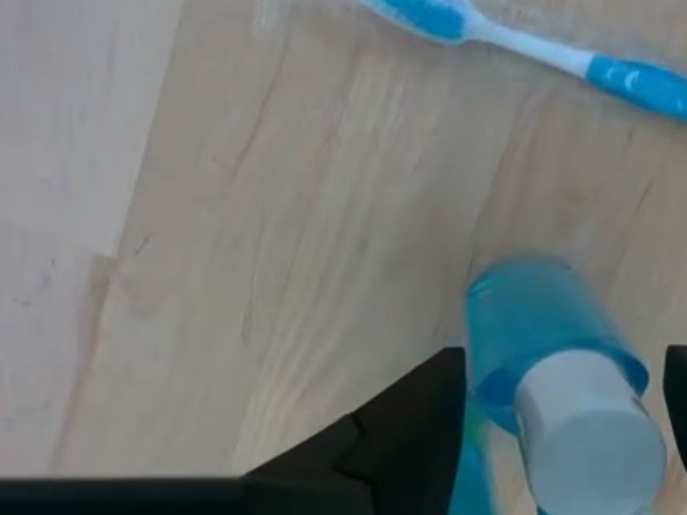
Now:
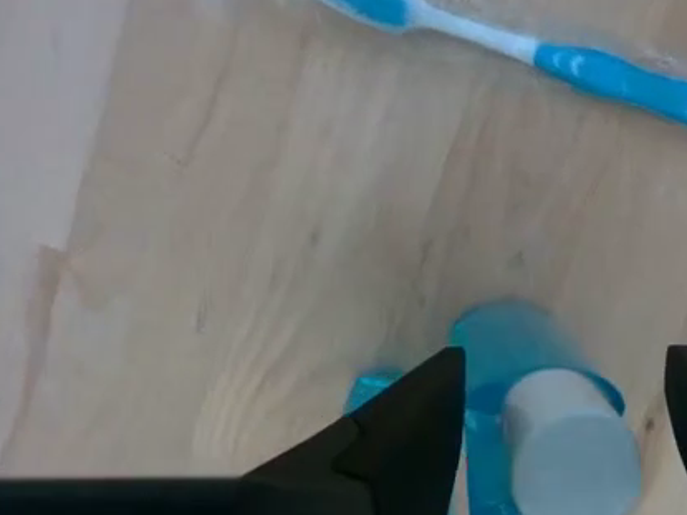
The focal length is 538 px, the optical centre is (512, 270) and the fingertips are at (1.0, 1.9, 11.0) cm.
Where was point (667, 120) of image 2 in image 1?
out of view
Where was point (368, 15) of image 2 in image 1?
[423, 28]
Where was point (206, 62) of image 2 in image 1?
[258, 72]
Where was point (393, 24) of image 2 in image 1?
[448, 36]
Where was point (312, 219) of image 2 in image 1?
[359, 228]
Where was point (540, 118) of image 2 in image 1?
[591, 131]
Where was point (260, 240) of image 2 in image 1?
[308, 249]
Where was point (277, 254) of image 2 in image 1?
[324, 262]
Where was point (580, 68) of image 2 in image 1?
[634, 84]
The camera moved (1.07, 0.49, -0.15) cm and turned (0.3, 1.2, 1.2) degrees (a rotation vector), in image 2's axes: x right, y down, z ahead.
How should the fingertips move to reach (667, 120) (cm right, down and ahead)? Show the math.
Match in image 1: out of view, so can't triangulate
Estimated depth ≈ 16.5 cm
Right of the camera = (x - centre x) × depth / focal length = (667 - 512) × 16.5 / 538 = 4.8 cm
Down from the camera = (y - centre y) × depth / focal length = (120 - 270) × 16.5 / 538 = -4.6 cm
Offset = (right, down, depth) - fingertips = (4.8, -4.6, 16.5) - (1.0, 1.9, 11.0) = (3.8, -6.5, 5.5) cm
Between the fingers? no
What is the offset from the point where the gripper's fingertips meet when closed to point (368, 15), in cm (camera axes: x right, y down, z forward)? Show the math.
Match in image 1: (423, 28)
Lens distortion: small
With the camera's turn undone = (423, 28) rotated by (-0.3, -1.2, -1.2) degrees = (407, 33)
Disparity in x = 407 - 368 = 39 px
Pixels from centre = 407 - 512 = -105 px
Depth = (focal length × move right - pixels from centre × move ahead) / disparity = (538 × 1.07 - (-105) × (-0.15)) / 39 = (575.66 - 15.75) / 39 = 559.91 / 39 = 14.4 cm
Right of the camera = (x - centre x) × depth / focal length = (368 - 512) × 14.4 / 538 = -3.9 cm
Down from the camera = (y - centre y) × depth / focal length = (15 - 270) × 14.4 / 538 = -6.8 cm
Offset = (right, down, depth) - fingertips = (-3.9, -6.8, 14.4) - (1.0, 1.9, 11.0) = (-4.9, -8.7, 3.4) cm
Between the fingers? no
